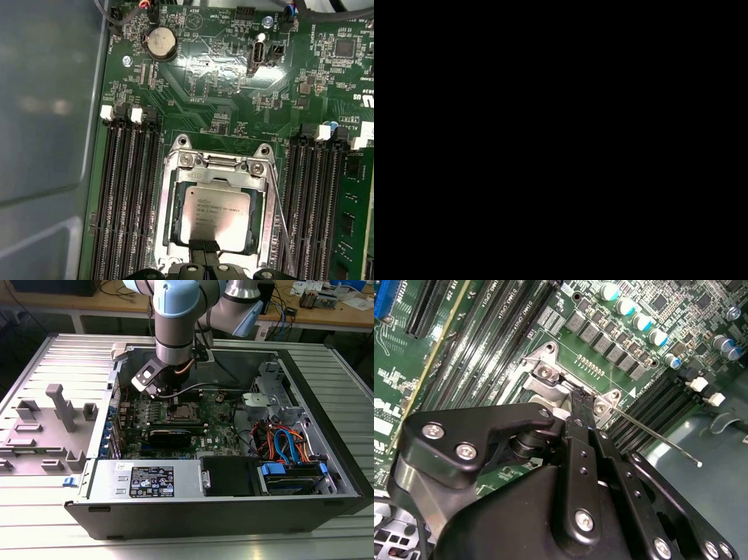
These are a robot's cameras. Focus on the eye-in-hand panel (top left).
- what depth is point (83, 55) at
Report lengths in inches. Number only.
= 6
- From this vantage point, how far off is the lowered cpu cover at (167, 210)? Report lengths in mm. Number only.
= 167
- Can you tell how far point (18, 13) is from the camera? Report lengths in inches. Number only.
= 4
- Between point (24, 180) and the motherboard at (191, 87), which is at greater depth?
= motherboard at (191, 87)
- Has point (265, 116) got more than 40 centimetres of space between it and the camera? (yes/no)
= no
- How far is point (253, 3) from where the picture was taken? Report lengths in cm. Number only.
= 18
